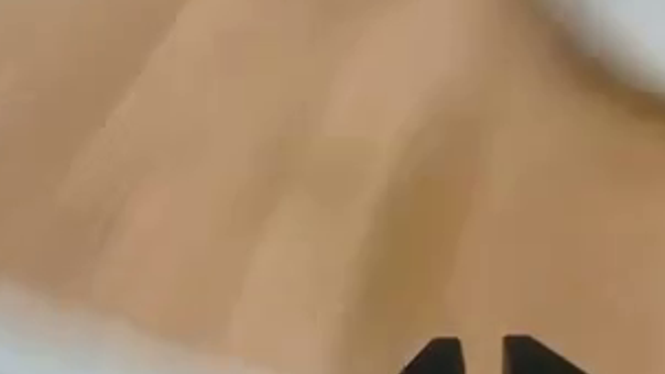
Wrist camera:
From this vantage point, how far off is pixel (73, 203), in cm? Just the number.
32.5
From this vantage point, how far off is pixel (91, 236), in cm? Just the number.
31.7
From this vantage point, how far off is pixel (338, 284), in cm? Just the number.
32.3
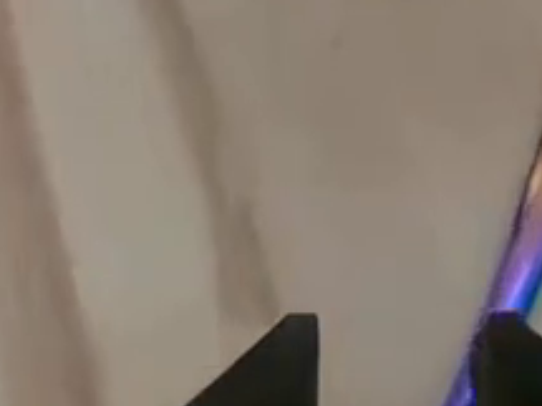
From this vantage point, how far off is pixel (500, 104), in cm? Just the number.
19.9
From this vantage point, how far off is pixel (334, 316), in cm? Just the number.
19.3
From this vantage point, how far off is pixel (331, 175), in cm? Just the number.
20.3
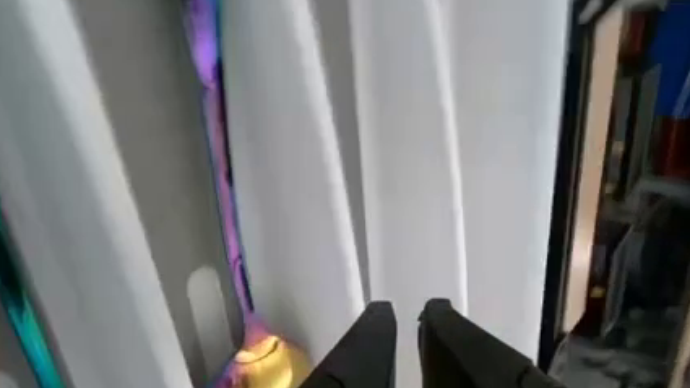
From this vantage point, how far off is pixel (526, 181), in cm? Just the number.
23.2
From this vantage point, how far off is pixel (262, 245), in cm? Just the number.
16.7
From this vantage point, how far off is pixel (557, 203), in cm? Just the number.
33.5
